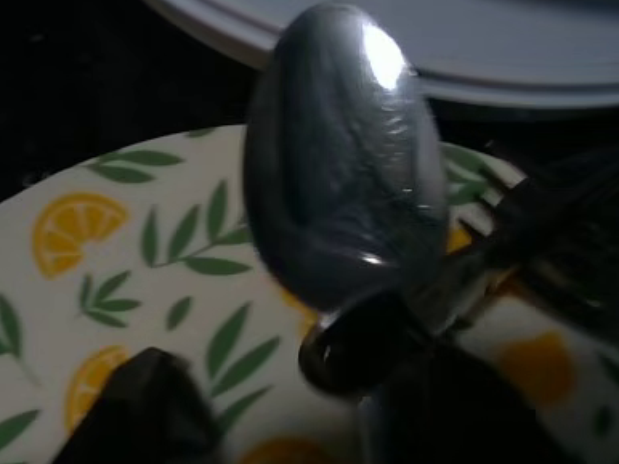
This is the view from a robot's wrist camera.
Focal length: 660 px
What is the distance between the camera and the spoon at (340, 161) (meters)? 0.109
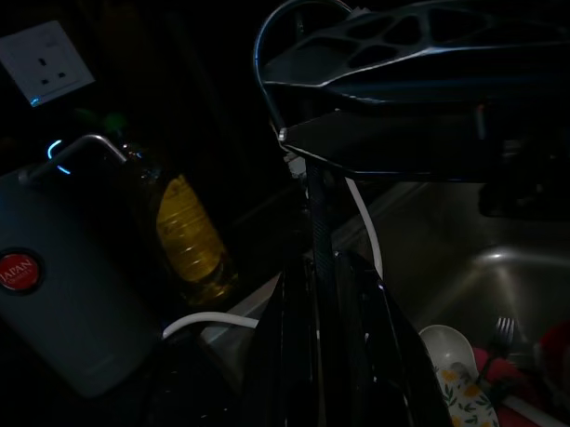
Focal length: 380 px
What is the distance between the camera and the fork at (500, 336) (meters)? 0.494
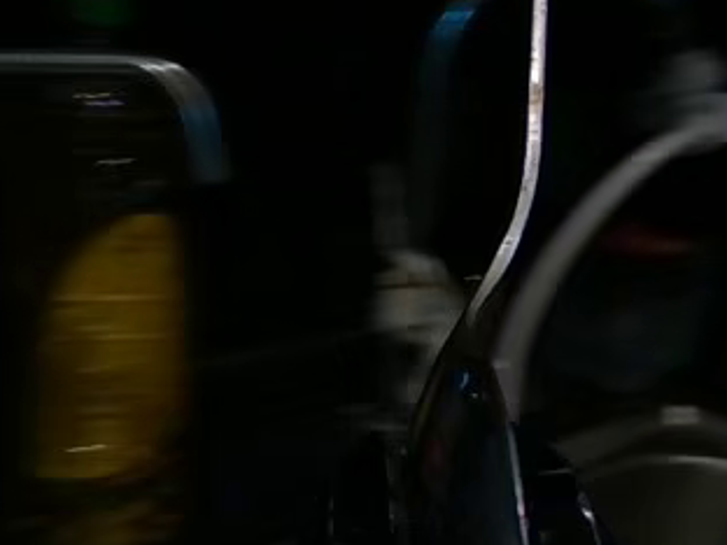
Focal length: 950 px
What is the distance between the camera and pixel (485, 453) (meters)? 0.084
